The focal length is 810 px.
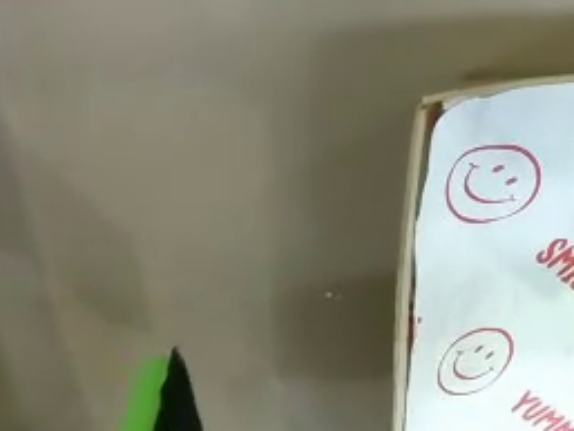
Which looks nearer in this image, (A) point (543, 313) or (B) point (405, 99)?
(B) point (405, 99)

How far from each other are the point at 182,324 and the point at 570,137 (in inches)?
3.44

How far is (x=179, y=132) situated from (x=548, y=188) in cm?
7.1

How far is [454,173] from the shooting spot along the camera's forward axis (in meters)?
0.15

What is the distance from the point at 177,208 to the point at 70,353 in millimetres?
46

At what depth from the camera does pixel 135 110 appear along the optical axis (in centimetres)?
14.7

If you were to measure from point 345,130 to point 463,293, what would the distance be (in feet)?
0.14

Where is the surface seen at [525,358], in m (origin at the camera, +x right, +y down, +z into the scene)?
(0.051, 0.032, 0.170)

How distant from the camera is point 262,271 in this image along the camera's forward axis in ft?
0.53

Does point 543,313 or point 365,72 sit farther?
point 543,313

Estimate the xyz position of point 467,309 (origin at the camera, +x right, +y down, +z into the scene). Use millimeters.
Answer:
(37, 20, 163)

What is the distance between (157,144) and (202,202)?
0.01 metres

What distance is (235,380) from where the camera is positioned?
0.17 m

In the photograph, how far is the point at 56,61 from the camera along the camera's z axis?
143mm

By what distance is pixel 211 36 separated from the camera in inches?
5.49

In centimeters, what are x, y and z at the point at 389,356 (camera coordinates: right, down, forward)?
(2.1, 3.0, 17.1)

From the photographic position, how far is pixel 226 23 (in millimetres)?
138

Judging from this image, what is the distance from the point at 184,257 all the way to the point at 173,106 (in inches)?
1.26

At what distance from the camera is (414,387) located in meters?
0.17

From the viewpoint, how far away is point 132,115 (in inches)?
5.79
